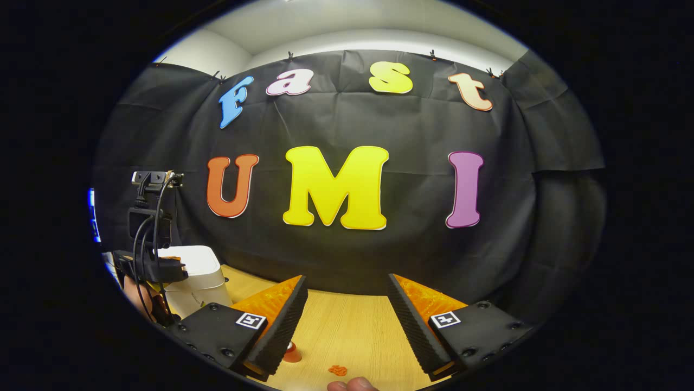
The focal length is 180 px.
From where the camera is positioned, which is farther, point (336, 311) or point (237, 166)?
point (237, 166)

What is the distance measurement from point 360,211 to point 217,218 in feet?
2.148

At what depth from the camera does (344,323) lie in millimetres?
459

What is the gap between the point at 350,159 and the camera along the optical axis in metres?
0.573

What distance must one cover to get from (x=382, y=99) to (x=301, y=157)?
40.8 cm

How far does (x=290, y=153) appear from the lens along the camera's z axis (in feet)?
1.970

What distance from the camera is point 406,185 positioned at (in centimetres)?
55.8

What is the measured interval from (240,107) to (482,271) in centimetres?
144.1

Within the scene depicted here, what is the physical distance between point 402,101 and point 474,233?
2.142 ft

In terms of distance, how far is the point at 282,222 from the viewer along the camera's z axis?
23.94 inches

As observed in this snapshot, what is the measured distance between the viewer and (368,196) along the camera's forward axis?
568mm

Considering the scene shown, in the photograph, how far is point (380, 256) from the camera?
586mm

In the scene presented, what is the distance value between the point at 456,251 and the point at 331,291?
55.5 cm

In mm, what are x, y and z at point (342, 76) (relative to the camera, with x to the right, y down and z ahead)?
(-27, -616, 570)

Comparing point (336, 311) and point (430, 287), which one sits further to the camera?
point (430, 287)

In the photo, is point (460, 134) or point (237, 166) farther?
point (237, 166)

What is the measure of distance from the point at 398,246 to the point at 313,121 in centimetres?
60.3

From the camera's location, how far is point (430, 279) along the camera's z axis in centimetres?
59.3

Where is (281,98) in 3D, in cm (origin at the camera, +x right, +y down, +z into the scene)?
(-29.9, -51.7, 59.4)

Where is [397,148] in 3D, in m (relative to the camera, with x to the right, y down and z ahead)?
(0.166, -0.208, 0.559)

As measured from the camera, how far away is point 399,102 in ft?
1.841
